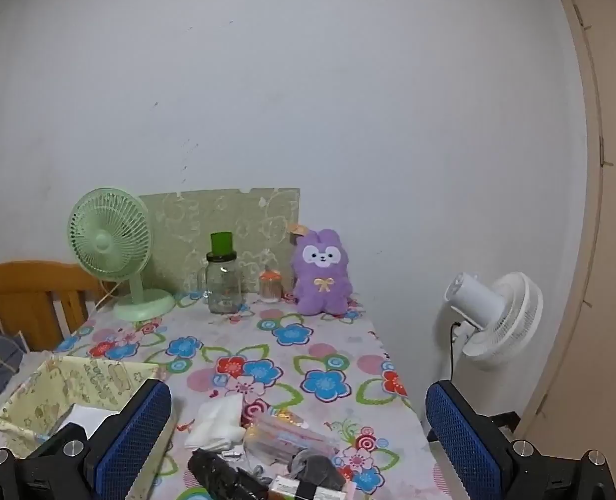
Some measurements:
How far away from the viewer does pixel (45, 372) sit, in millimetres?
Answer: 284 millimetres.
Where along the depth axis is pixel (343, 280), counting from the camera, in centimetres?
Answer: 71.7 centimetres.
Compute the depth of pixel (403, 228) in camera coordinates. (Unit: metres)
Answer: 0.824 metres.
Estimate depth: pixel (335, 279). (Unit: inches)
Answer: 27.9 inches.
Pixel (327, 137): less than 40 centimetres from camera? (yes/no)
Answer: No.
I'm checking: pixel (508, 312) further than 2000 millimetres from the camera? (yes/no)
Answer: No.
